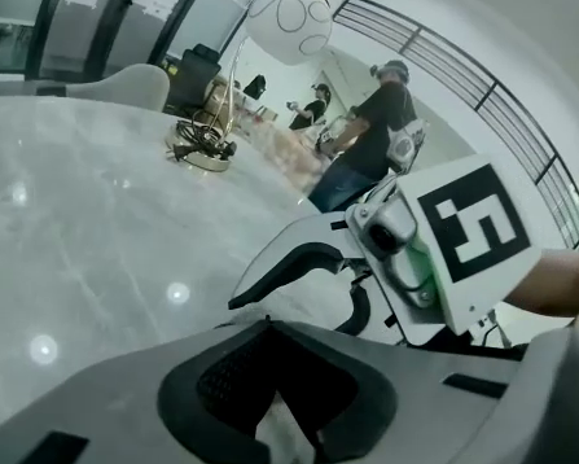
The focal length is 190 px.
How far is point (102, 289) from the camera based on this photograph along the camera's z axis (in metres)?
0.12

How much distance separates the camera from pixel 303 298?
0.921 feet

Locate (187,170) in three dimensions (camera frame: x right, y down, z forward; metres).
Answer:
(-0.175, -0.107, 0.301)

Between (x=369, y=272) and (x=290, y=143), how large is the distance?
55.62 inches

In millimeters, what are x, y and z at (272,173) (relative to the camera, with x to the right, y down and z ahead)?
(-49, -178, 574)

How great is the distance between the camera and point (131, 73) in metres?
0.46

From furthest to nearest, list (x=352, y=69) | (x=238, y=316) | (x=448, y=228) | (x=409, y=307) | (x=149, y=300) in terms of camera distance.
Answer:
(x=352, y=69) → (x=238, y=316) → (x=149, y=300) → (x=409, y=307) → (x=448, y=228)

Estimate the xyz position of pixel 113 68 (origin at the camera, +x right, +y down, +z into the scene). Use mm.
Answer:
(-2135, -2067, 1400)

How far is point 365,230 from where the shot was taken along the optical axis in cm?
12.3

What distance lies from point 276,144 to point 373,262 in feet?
4.72

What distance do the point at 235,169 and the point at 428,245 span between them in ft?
1.36

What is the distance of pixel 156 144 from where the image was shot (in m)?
0.29

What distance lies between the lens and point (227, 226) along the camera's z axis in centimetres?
27.5

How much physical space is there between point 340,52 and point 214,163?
151.10 inches

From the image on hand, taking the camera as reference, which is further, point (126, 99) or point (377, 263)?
point (126, 99)

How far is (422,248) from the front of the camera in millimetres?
104

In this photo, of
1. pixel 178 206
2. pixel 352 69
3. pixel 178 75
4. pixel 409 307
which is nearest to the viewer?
pixel 409 307

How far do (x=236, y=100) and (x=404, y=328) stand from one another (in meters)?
3.37

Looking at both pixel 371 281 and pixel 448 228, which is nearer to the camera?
pixel 448 228

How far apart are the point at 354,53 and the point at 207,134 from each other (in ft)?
12.08

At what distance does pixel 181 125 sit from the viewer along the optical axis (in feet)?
1.11

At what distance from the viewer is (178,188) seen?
10.08 inches
